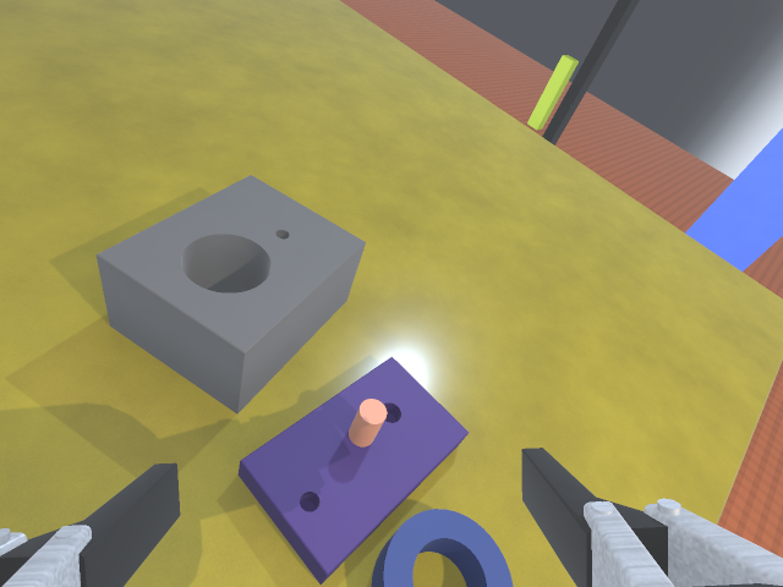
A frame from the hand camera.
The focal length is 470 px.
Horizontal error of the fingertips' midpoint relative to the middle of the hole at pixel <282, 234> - 148 millimeters
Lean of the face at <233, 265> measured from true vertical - 0°
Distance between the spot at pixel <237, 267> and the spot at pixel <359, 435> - 115 millimeters
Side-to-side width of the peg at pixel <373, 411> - 13 millimeters
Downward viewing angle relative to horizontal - 43°
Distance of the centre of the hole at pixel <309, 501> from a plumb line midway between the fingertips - 17 millimeters
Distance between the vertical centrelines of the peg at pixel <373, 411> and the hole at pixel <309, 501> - 40 millimeters
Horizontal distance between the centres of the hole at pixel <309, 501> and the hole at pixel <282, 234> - 131 millimeters
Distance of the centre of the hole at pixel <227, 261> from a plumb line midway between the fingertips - 129 millimeters
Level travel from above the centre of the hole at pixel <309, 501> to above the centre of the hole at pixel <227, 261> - 112 millimeters
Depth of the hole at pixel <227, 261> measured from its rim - 37 millimeters
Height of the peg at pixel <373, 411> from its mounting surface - 22 millimeters
